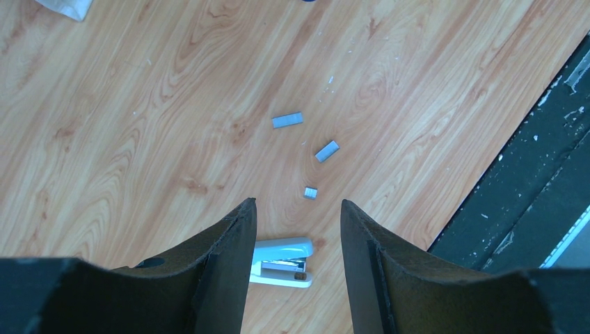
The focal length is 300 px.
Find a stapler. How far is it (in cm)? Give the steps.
Location: (281, 254)
Edges: (280, 285), (282, 239)
Size in pixels = sqrt((282 - 280)^2 + (285 - 239)^2) = 46 px
Actual size: about 5.3 cm
Depth = focal length * actual size / size in pixels = 300 * 5.3 / 46 = 34.6 cm
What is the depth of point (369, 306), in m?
0.087
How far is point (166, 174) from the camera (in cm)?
37.6
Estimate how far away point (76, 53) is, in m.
0.363
